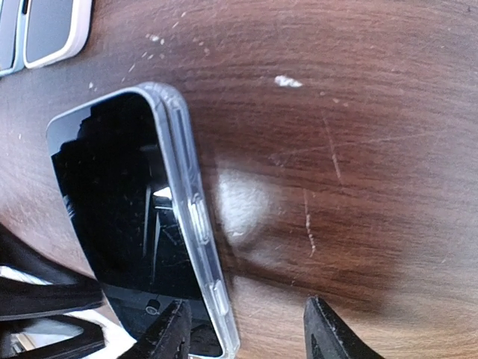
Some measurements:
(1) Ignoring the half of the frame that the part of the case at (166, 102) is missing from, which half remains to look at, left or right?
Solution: Left
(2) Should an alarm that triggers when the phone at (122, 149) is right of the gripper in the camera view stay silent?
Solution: Yes
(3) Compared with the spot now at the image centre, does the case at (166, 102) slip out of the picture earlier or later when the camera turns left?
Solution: Later
